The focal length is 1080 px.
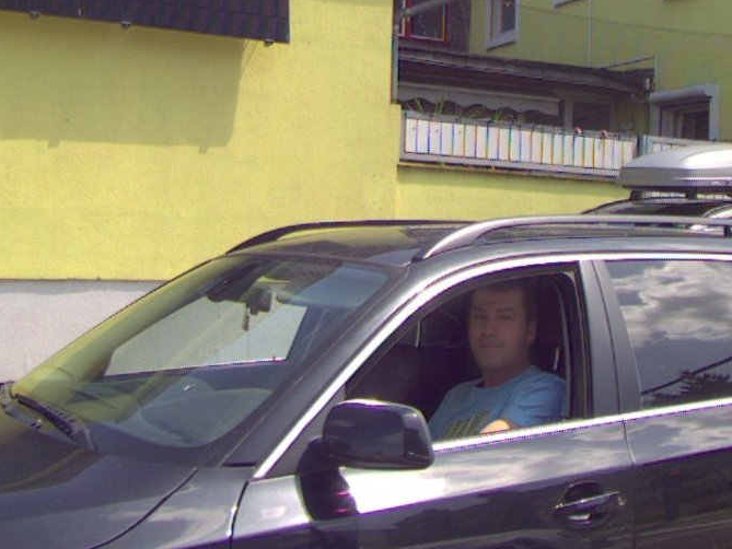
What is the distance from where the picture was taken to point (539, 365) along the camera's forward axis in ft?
15.5

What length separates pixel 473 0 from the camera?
19831 mm

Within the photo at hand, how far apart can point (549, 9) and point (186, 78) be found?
10288 mm

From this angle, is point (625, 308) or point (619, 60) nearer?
point (625, 308)

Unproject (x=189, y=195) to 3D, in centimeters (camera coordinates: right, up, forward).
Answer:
(-143, 61, 862)

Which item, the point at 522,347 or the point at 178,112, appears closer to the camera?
the point at 522,347

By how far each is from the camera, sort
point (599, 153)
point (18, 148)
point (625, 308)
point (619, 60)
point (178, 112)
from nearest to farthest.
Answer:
point (625, 308), point (18, 148), point (178, 112), point (599, 153), point (619, 60)

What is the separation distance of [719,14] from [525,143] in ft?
16.4

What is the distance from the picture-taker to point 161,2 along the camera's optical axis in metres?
8.26

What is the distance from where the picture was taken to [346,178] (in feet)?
30.6

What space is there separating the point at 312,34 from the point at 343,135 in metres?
0.87

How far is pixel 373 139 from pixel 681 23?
22.9ft

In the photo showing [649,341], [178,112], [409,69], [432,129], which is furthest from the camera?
[409,69]

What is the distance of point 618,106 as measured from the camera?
52.1 feet

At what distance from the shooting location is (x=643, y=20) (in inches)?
604

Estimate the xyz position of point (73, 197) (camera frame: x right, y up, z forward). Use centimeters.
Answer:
(-225, 57, 813)

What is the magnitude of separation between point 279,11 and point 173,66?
1.03 metres

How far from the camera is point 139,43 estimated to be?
834 cm

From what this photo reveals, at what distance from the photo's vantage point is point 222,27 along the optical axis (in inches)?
329

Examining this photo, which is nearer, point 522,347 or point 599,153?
point 522,347

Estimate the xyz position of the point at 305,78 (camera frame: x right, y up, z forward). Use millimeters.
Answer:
(-523, 1602, 9071)

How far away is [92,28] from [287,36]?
1.67 metres

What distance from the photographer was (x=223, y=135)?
8737mm
